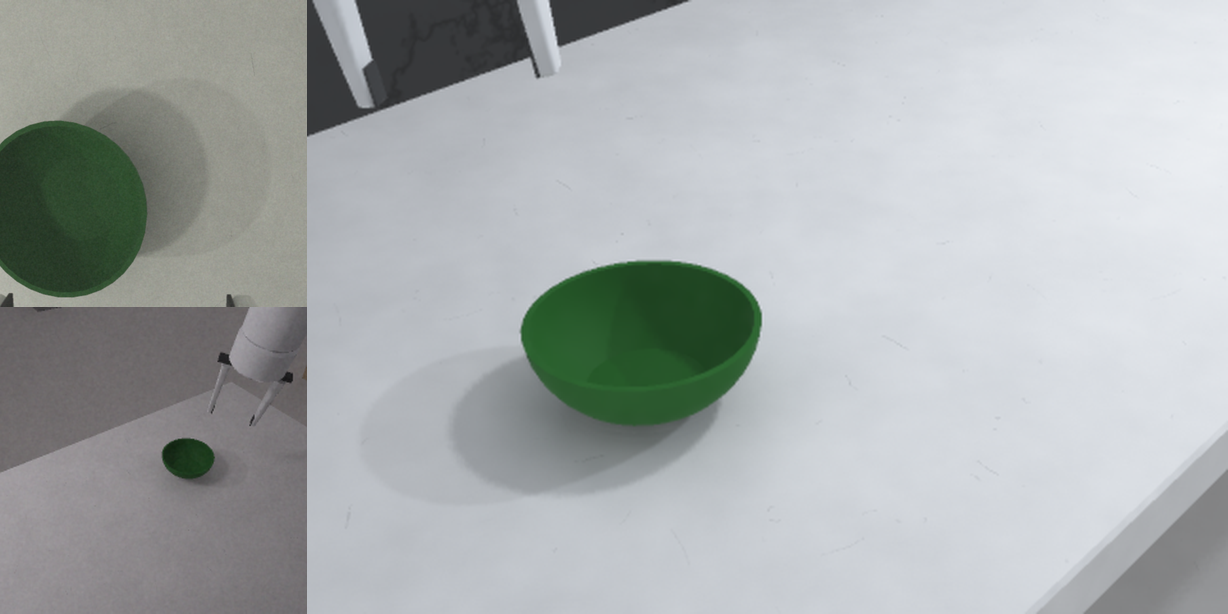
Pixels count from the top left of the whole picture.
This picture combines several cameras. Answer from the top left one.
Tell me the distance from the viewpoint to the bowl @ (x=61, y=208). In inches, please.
About 10.5 in from the camera.
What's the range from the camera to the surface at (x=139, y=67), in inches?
Looks like 10.0 in.
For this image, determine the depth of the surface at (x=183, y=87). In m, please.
Roughly 0.249 m from the viewpoint.
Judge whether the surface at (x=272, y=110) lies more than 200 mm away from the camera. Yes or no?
Yes.
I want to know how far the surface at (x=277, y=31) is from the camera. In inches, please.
Roughly 9.3 in.
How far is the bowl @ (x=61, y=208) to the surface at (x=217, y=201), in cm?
The distance is about 9.6 cm.
